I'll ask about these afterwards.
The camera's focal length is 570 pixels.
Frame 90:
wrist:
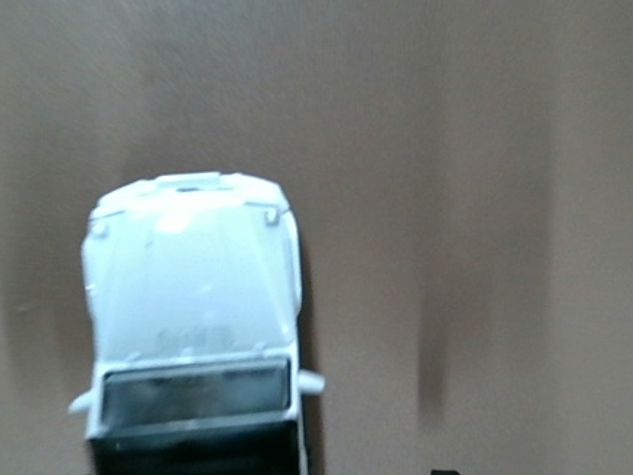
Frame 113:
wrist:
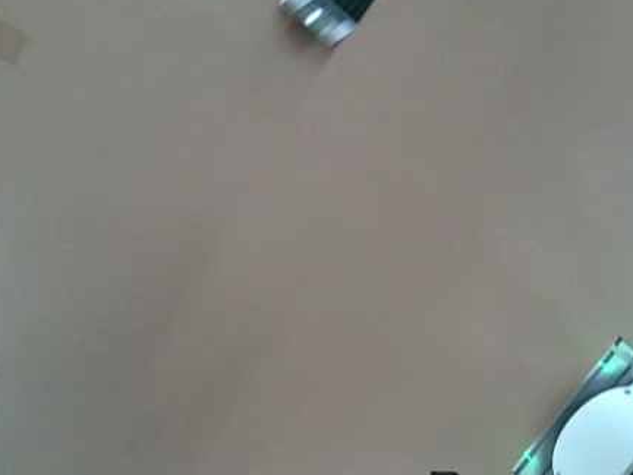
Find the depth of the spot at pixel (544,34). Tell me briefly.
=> Around 49.0 centimeters.
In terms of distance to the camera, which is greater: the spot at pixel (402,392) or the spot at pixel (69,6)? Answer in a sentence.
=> I'd go with the spot at pixel (402,392).
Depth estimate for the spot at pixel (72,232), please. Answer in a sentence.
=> Its depth is about 41.8 centimeters.
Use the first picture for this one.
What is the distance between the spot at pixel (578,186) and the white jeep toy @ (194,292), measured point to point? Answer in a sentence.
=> That's roughly 10.8 centimeters.
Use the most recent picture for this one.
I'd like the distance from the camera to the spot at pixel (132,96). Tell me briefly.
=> Looks like 40.7 centimeters.
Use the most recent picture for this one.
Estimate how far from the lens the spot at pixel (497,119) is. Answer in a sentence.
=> The depth is 49.9 centimeters.
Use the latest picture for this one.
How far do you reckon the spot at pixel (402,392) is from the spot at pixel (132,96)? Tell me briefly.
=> 36.0 centimeters
